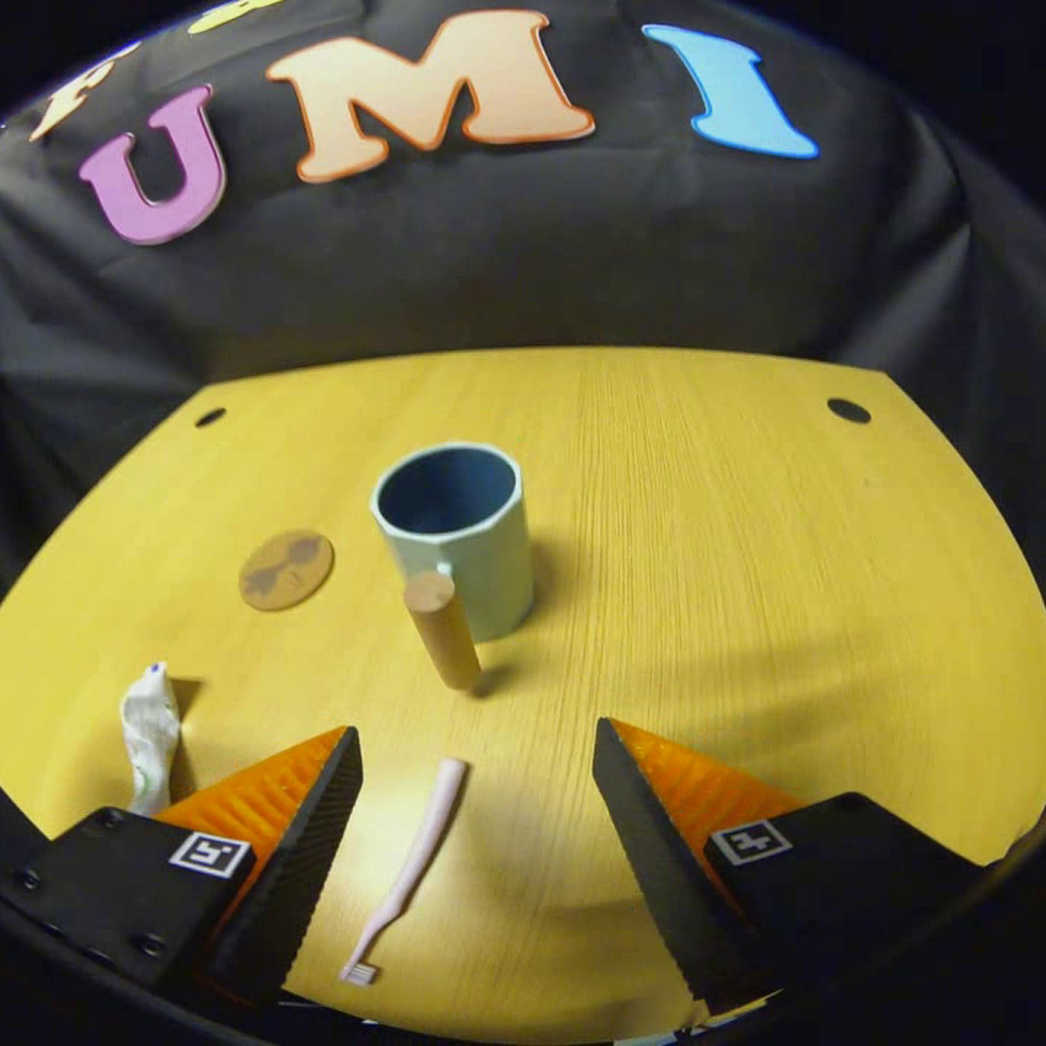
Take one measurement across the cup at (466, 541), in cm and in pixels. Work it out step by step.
Actual size ≈ 6.3 cm
Opposite edges: (391, 550), (526, 535)
Size in the image = √((526 − 391)² + (550 − 535)²) = 136 px
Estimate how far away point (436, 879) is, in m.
0.162
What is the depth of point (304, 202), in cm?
42.3
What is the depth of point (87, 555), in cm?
40.5
